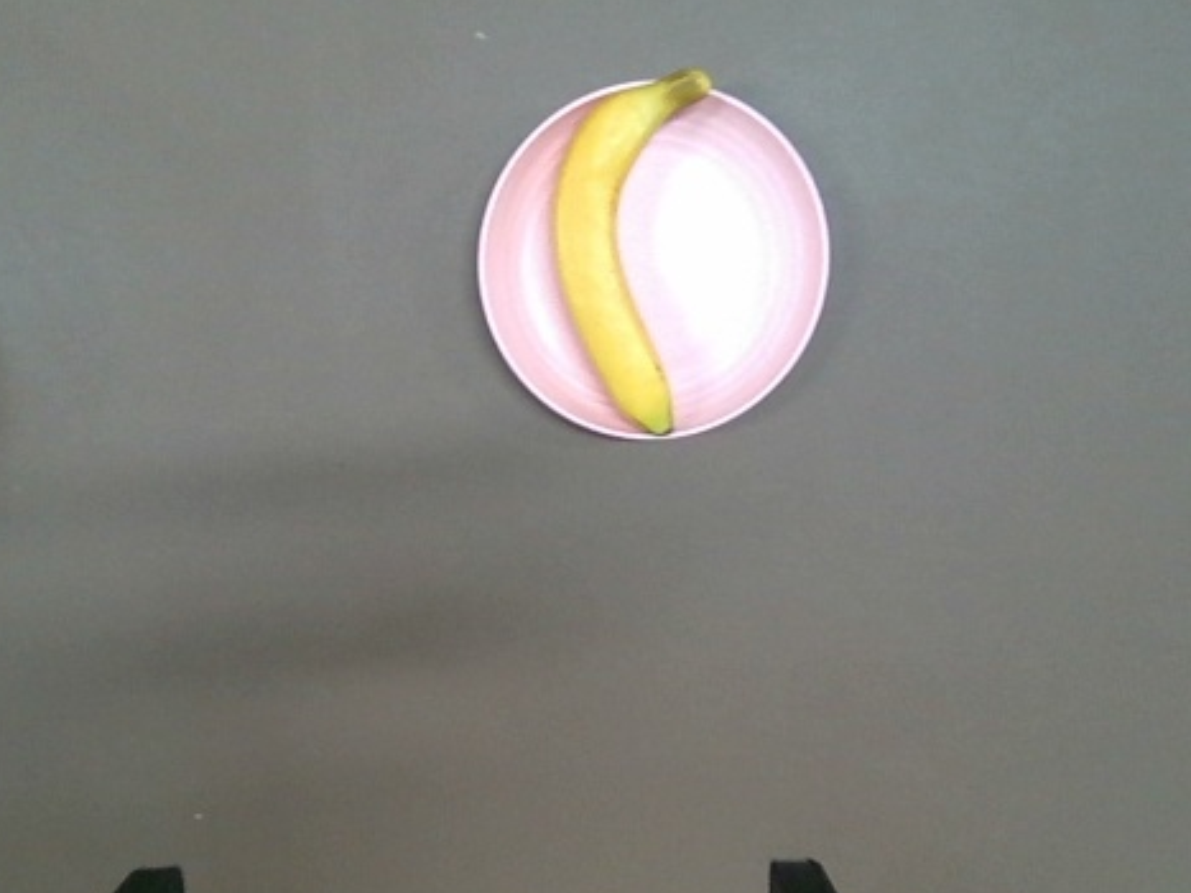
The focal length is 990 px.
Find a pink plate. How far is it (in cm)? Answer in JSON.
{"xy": [723, 220], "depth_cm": 55.9}
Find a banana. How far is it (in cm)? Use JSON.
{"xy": [626, 118], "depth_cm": 51.9}
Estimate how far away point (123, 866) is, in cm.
67.5
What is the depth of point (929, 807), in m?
0.649
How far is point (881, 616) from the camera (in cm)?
62.0
